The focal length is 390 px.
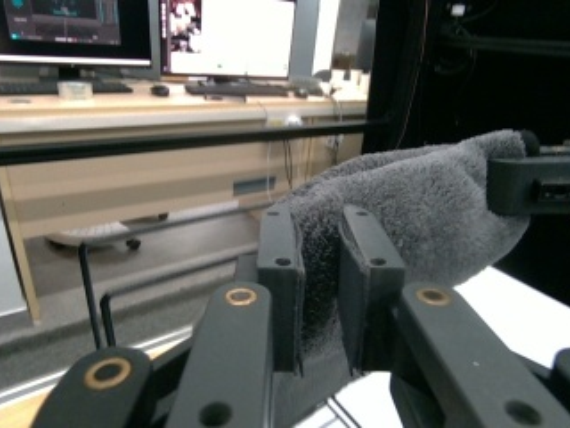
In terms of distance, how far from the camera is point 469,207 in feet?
0.546

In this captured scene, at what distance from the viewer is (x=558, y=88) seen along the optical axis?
4.043 feet

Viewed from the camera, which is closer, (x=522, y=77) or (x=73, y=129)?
(x=73, y=129)

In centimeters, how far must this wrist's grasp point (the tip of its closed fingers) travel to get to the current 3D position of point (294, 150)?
165.3

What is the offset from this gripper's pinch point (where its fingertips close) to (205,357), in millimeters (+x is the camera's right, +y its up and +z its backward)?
(-18, -12, 61)

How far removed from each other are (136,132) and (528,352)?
119.7 centimetres

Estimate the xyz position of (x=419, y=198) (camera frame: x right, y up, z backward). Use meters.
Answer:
(0.051, 0.006, -0.149)

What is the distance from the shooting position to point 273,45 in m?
1.811

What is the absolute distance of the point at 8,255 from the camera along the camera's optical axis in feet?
3.904

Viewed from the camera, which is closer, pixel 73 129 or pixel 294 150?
pixel 73 129

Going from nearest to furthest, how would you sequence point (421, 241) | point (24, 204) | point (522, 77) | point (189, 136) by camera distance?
1. point (421, 241)
2. point (189, 136)
3. point (24, 204)
4. point (522, 77)

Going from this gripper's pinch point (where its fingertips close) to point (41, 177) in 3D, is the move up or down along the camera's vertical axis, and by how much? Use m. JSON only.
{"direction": "up", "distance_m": 0.124}

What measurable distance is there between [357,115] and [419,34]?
0.486 m

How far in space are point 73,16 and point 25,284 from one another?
97.6 centimetres

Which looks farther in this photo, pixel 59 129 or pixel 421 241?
pixel 59 129

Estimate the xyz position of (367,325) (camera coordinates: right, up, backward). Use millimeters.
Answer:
(16, -22, -77)

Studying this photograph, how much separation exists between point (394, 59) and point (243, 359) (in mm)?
1574

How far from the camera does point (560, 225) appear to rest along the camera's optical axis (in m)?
1.215

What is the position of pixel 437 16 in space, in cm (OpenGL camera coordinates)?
(54.7, 70.8, -139.6)

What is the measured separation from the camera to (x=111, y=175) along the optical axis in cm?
132.7

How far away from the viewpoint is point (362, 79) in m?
2.198

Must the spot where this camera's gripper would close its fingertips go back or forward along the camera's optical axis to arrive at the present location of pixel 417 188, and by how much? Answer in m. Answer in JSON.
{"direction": "forward", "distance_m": 0.036}

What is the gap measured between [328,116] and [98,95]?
942 millimetres

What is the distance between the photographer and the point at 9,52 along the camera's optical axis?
1.323 m

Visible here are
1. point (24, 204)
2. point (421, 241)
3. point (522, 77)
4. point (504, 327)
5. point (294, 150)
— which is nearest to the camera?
point (421, 241)

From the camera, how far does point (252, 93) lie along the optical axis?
166.7 centimetres

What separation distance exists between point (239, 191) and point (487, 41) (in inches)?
42.31
